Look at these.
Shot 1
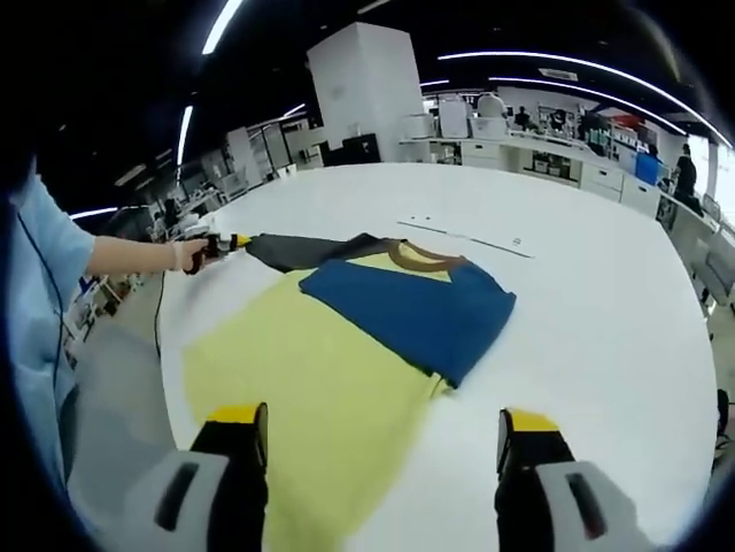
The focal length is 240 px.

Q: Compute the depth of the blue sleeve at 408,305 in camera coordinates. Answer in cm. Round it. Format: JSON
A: {"value_cm": 31}
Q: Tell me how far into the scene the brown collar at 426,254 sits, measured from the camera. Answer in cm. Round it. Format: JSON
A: {"value_cm": 39}
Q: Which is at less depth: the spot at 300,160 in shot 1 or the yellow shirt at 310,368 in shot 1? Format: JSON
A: {"value": "yellow shirt at 310,368 in shot 1"}
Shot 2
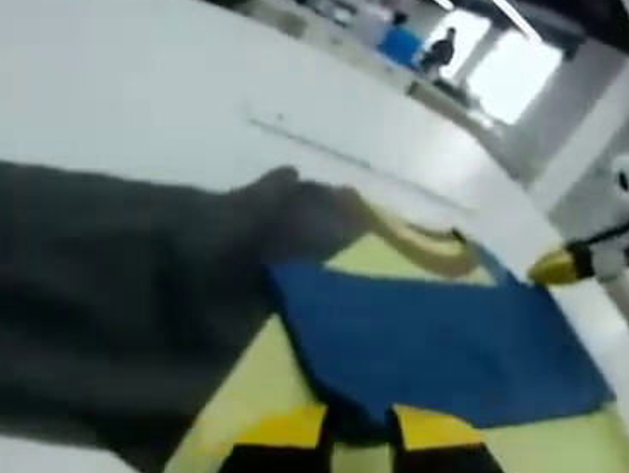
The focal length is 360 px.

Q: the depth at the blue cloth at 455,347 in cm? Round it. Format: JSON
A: {"value_cm": 18}
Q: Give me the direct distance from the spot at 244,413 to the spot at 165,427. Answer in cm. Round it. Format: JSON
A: {"value_cm": 3}
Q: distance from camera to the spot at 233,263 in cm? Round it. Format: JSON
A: {"value_cm": 15}
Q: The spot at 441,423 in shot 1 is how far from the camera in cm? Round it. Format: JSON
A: {"value_cm": 19}
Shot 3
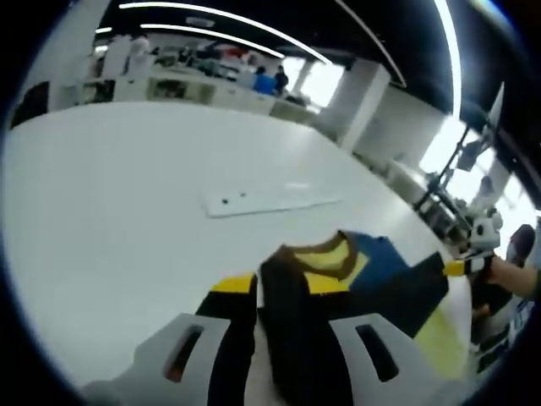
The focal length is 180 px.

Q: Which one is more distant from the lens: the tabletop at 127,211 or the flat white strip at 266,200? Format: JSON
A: {"value": "flat white strip"}
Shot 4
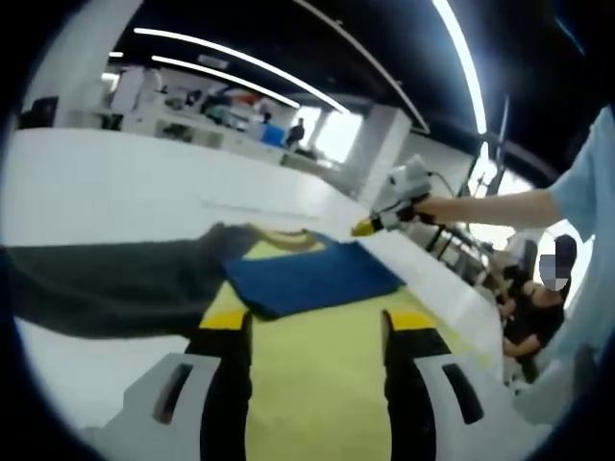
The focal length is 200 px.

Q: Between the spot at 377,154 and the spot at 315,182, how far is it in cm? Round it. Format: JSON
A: {"value_cm": 355}
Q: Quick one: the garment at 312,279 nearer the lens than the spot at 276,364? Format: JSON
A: {"value": false}
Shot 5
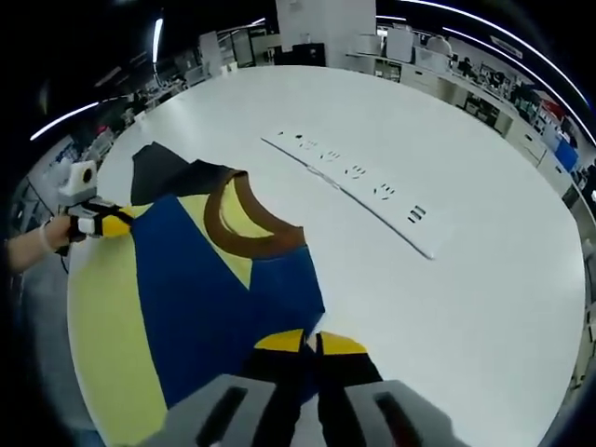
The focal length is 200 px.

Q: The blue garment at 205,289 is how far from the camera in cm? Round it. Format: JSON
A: {"value_cm": 15}
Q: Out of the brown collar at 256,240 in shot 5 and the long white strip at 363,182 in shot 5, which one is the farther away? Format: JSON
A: {"value": "long white strip"}
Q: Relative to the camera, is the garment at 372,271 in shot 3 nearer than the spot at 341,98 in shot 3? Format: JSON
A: {"value": true}
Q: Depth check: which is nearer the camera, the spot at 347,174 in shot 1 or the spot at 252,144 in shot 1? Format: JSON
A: {"value": "spot at 347,174 in shot 1"}
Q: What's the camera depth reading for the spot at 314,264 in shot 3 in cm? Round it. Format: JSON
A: {"value_cm": 21}
